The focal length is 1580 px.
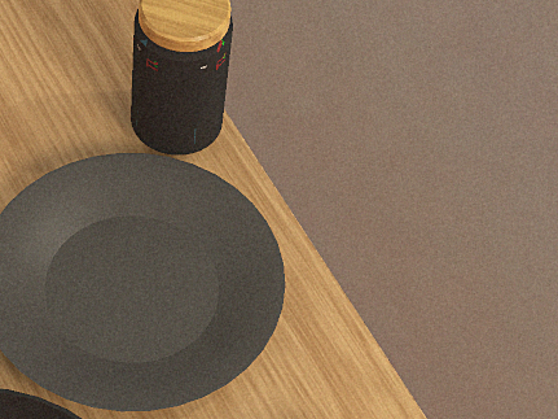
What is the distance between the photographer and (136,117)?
1.207 m

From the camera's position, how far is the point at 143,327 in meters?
1.128

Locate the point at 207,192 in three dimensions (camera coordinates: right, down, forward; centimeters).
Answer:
(-5.3, -1.3, 118.7)

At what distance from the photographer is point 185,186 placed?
1.190m

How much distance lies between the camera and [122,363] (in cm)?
110.9

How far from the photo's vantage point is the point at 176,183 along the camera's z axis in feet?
3.906

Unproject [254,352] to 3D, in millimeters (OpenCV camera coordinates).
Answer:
(-17, 99, 1107)

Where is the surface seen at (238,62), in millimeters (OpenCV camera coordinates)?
(-48, -176, 1901)

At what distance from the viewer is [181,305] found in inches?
44.94

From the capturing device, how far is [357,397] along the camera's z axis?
3.664 feet

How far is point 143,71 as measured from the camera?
1.156 meters

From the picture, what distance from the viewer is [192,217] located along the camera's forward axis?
1.182 m
